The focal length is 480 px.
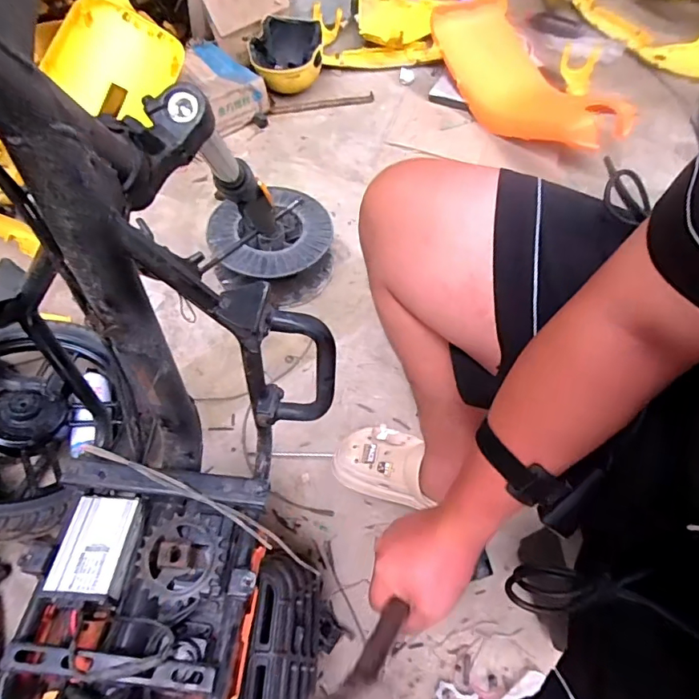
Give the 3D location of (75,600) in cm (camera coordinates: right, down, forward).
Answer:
(-27.2, 24.9, 47.7)

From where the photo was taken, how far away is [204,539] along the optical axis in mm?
516

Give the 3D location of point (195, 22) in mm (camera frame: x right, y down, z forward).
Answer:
(-465, -992, 1462)

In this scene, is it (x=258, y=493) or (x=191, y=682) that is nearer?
(x=191, y=682)

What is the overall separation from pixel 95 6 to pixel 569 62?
63.25 inches

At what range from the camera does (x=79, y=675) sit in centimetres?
44.3

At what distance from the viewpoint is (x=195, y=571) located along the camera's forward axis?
50.2cm

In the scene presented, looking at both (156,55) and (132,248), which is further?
(156,55)

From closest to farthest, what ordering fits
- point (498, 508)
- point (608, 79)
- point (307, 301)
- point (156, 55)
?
1. point (498, 508)
2. point (307, 301)
3. point (156, 55)
4. point (608, 79)

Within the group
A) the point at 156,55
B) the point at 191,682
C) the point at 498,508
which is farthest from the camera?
the point at 156,55

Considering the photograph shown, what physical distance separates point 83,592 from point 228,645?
0.15m

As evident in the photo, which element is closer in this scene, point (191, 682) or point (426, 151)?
point (191, 682)

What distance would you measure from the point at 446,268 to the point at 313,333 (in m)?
0.14

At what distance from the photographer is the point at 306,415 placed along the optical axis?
1.626 ft

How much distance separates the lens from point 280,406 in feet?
1.65

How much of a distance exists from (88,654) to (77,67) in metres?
1.47

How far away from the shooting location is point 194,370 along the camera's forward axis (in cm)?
97.6

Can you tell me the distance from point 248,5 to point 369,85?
1.444 ft

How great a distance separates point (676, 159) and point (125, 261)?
175.6 centimetres

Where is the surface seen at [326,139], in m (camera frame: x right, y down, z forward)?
(-0.069, -0.632, 1.449)

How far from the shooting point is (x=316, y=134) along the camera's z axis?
1454 millimetres

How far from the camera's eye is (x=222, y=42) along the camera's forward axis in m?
1.52

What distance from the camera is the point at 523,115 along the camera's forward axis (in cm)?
160.4
